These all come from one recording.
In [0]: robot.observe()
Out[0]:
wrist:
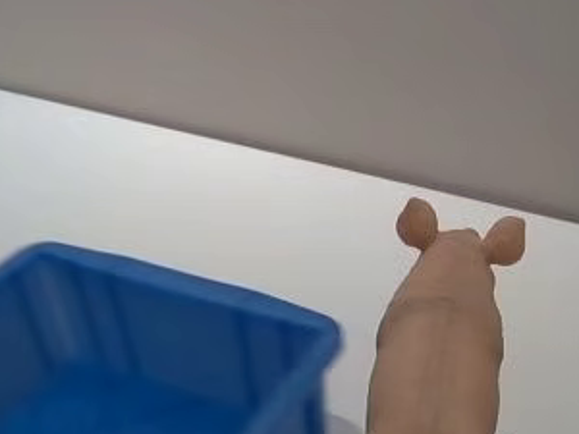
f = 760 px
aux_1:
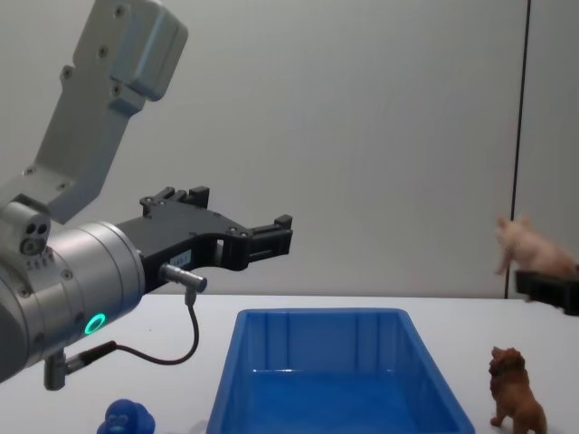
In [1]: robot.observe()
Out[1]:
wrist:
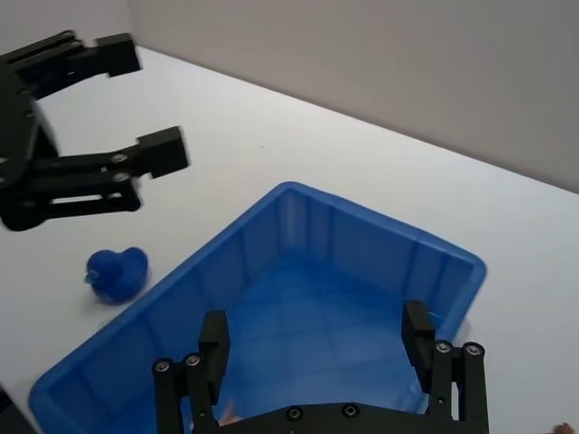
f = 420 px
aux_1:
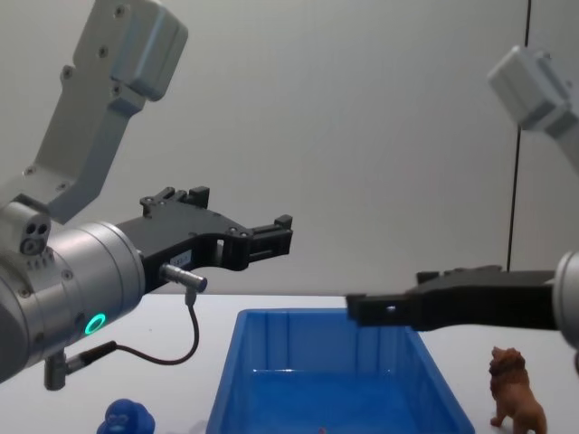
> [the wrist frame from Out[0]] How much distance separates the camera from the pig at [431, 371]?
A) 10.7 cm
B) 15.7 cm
B) 15.7 cm
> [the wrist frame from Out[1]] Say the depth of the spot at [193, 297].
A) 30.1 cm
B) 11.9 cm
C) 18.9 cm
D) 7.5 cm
A) 30.1 cm
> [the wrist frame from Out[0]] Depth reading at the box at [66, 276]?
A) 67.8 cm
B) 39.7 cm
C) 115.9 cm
B) 39.7 cm
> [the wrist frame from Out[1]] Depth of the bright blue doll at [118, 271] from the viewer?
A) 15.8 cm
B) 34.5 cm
B) 34.5 cm
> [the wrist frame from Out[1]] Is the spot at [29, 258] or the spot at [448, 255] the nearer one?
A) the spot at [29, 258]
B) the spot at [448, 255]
B) the spot at [448, 255]
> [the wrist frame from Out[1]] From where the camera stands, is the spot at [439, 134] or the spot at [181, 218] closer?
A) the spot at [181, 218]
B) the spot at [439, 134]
A) the spot at [181, 218]
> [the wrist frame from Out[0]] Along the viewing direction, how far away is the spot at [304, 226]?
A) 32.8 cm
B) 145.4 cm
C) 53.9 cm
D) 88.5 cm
C) 53.9 cm
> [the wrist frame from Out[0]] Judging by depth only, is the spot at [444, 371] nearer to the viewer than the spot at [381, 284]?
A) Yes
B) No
A) Yes
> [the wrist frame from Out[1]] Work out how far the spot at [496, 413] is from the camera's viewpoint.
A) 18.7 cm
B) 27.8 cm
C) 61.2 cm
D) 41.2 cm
B) 27.8 cm
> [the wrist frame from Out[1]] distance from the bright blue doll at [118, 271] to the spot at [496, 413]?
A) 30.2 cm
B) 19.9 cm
A) 30.2 cm
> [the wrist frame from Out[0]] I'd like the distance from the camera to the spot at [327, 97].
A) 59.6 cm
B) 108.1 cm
A) 59.6 cm
